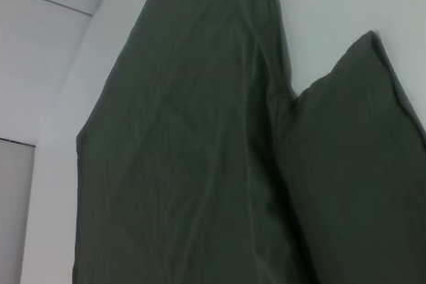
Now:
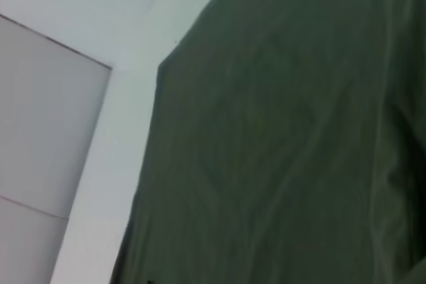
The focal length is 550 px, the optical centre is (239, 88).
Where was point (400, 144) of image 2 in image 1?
[261, 181]
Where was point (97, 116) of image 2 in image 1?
[29, 195]
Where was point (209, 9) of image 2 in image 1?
[113, 77]
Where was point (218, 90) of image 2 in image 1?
[130, 154]
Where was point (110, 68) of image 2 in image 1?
[33, 146]
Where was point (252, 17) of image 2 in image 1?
[148, 82]
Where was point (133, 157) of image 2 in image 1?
[67, 230]
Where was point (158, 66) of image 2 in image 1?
[77, 137]
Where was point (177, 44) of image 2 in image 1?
[90, 113]
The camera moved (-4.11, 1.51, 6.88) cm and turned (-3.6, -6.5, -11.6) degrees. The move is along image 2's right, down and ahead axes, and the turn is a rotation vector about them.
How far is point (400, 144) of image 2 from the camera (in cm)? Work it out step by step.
Same point in image 1: (261, 181)
Lens distortion: small
With the camera's turn undone = (261, 181) rotated by (3.6, 6.5, 11.6) degrees = (307, 155)
Disparity in x = 307 − 400 = -93 px
Pixels from centre = 307 − 239 = 68 px
Depth = (focal length × move right − pixels from centre × move ahead) / disparity = (550 × (-4.11) − 68 × 6.88) / (-93) = (-2260.5 − 467.84) / (-93) = -2728.34 / (-93) = 29.3 cm
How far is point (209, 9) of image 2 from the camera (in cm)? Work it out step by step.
Same point in image 1: (113, 77)
Lens distortion: small
With the camera's turn undone = (113, 77) rotated by (3.6, 6.5, 11.6) degrees = (185, 25)
Disparity in x = 185 − 209 = -24 px
Pixels from centre = 185 − 239 = -54 px
Depth = (focal length × move right − pixels from centre × move ahead) / disparity = (550 × (-4.11) − (-54) × 6.88) / (-24) = (-2260.5 − (-371.52)) / (-24) = -1888.98 / (-24) = 78.7 cm
